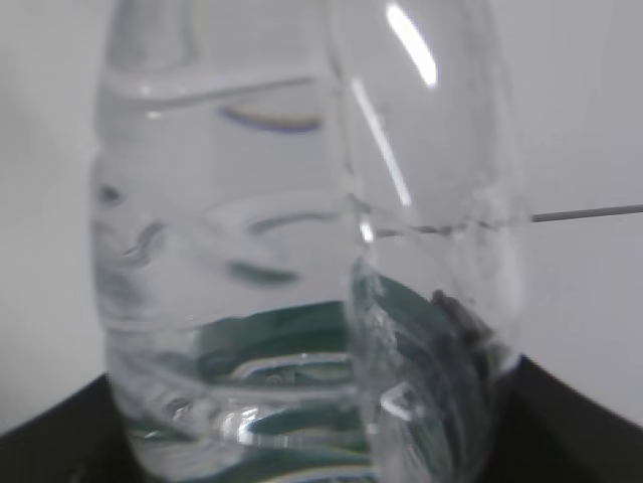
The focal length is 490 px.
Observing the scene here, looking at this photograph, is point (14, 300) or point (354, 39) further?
point (354, 39)

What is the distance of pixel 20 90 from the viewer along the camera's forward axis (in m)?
0.247

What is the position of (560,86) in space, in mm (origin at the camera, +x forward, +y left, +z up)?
(308, -146, 85)

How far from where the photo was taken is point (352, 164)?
33.3cm

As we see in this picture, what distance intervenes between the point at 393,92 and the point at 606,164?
141mm

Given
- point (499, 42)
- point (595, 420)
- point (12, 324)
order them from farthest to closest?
point (499, 42)
point (12, 324)
point (595, 420)

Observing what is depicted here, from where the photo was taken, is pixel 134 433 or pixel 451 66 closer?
pixel 134 433

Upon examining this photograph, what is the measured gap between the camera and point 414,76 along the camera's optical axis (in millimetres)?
329

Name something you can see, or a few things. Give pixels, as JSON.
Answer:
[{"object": "clear bottle", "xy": [300, 251]}]

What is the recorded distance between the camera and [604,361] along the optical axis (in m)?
0.320

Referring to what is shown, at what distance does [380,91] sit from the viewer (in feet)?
1.104

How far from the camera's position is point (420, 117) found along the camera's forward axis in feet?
1.095

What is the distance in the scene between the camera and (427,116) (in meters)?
0.333

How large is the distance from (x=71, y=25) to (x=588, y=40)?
31.2 cm

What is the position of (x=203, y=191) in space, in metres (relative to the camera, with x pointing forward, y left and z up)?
(0.309, 0.075, 0.020)

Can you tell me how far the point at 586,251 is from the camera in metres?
0.315

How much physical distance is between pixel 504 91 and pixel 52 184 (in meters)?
0.271

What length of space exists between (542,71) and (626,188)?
0.090m
